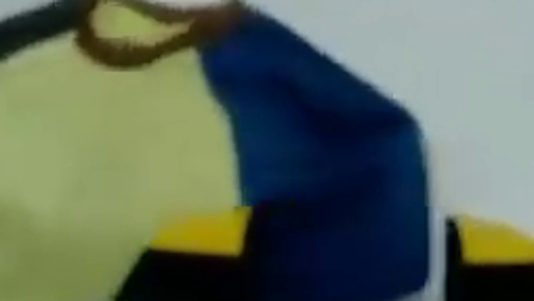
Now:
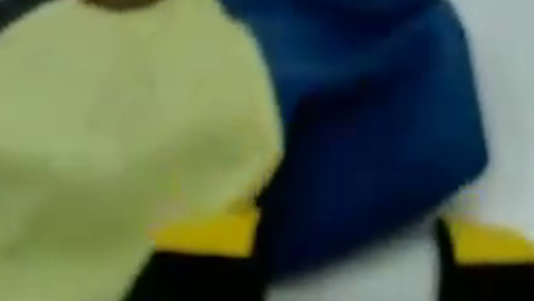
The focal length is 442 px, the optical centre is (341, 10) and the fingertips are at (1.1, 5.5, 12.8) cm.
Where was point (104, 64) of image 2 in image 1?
[90, 120]
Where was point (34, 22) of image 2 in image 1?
[31, 59]
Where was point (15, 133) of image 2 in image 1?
[6, 177]
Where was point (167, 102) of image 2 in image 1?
[144, 173]
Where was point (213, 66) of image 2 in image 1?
[191, 144]
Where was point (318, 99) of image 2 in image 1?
[280, 204]
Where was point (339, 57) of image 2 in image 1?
[307, 161]
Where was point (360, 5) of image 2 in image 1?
[333, 107]
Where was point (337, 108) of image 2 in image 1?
[300, 214]
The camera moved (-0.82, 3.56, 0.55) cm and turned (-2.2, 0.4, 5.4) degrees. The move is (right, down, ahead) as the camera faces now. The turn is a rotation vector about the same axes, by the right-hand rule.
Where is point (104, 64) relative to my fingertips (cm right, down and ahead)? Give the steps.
In image 1: (90, 120)
Lens distortion: too large to triangulate
Depth by eye ≈ 20.1 cm
Right of the camera ≈ -12.1 cm
Down from the camera ≈ 2.7 cm
From the fingertips = (right, down, depth) - fingertips = (-12.1, 2.7, 20.1) - (1.1, 5.5, 12.8) = (-13.2, -2.8, 7.3) cm
Is that point where the fingertips would close? no
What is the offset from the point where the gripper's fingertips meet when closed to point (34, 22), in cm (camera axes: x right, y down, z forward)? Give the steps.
In image 1: (31, 59)
Lens distortion: too large to triangulate
Depth by eye ≈ 24.5 cm
Right of the camera ≈ -20.6 cm
Down from the camera ≈ 0.8 cm
From the fingertips = (right, down, depth) - fingertips = (-20.6, 0.8, 24.5) - (1.1, 5.5, 12.8) = (-21.7, -4.7, 11.7) cm
Is that point where the fingertips would close? no
